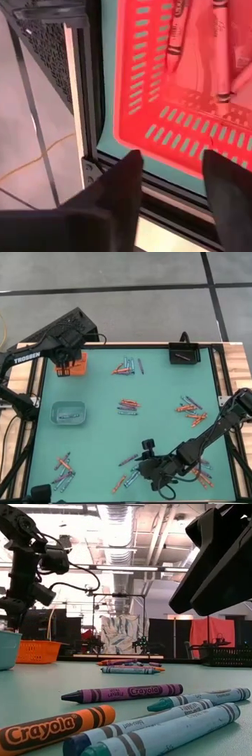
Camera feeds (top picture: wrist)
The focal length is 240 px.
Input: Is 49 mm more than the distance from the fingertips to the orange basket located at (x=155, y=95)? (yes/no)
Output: No.
